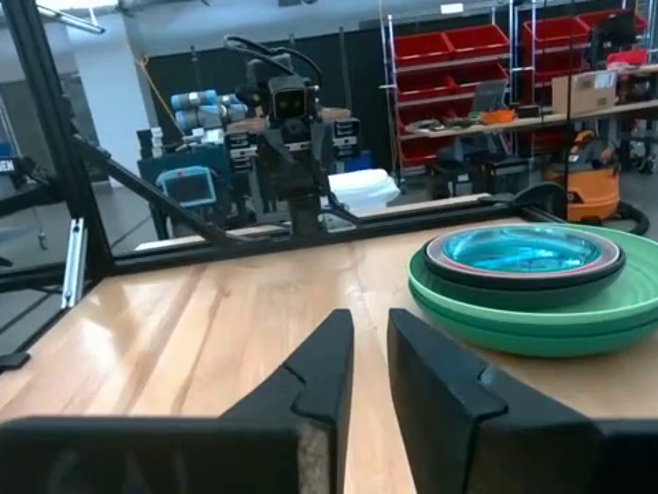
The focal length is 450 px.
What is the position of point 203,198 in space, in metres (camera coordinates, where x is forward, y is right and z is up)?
(2.362, -0.674, 0.260)

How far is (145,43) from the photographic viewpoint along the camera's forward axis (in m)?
3.921

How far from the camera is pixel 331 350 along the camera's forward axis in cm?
8.0

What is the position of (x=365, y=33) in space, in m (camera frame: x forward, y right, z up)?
(3.520, 0.287, 1.696)

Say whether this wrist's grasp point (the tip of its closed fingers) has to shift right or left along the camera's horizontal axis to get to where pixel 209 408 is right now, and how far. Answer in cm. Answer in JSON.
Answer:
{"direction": "left", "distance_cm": 11.5}

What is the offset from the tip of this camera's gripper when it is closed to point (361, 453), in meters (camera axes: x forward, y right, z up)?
(0.206, 0.014, -0.129)

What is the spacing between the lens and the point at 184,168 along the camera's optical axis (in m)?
2.347

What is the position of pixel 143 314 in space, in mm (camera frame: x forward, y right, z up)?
(591, -251, -92)

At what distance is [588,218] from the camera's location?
9.937 feet

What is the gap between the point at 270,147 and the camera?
571 millimetres

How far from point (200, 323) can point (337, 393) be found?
51.2 centimetres

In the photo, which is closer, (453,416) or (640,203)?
(453,416)

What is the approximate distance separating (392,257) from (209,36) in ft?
12.749

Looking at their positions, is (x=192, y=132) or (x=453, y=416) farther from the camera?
(x=192, y=132)

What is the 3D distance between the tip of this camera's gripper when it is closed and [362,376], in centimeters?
30.8

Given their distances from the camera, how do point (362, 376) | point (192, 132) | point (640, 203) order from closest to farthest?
point (362, 376)
point (192, 132)
point (640, 203)

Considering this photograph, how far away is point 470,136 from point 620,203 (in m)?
1.243

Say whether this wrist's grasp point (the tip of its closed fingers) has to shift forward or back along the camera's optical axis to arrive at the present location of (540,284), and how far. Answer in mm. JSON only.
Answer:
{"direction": "forward", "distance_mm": 273}

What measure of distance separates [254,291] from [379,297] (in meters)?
0.180

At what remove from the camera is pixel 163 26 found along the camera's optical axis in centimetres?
389.0

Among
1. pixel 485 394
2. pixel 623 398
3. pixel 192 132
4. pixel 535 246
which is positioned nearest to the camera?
pixel 485 394

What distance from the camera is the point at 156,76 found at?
3497 millimetres

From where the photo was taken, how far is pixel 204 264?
0.759 m

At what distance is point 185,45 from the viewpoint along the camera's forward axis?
3916 mm

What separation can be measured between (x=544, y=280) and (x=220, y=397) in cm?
30.4

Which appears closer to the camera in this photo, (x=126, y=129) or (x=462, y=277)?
(x=462, y=277)
